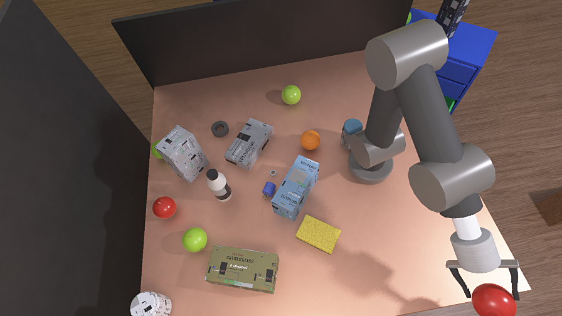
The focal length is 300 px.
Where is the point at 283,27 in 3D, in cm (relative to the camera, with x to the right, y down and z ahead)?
(0.8, -45.6, 105.7)

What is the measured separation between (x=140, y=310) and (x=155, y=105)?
0.725 metres

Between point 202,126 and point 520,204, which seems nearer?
point 202,126

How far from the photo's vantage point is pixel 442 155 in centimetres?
55.6

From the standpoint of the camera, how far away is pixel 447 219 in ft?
2.752

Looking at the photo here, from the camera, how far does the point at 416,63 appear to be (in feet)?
1.764

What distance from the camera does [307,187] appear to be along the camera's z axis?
833 mm

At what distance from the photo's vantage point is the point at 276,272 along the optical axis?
79.0cm

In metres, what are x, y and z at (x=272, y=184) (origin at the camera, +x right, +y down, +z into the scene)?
(-0.025, 0.079, 0.898)

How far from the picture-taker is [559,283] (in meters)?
1.303

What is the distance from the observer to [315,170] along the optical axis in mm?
845

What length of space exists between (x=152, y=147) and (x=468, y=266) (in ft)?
2.983

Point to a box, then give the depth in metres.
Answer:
(243, 269), 0.752 metres

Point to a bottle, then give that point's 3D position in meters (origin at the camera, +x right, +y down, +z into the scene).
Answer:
[219, 185], at (-0.171, 0.075, 0.832)

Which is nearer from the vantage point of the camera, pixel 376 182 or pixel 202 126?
pixel 376 182

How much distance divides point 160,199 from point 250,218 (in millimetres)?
266

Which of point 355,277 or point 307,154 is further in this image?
point 307,154

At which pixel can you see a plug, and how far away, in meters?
[268, 190], 0.888 meters

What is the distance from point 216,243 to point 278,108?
1.672 feet

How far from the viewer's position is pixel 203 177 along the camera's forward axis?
965mm
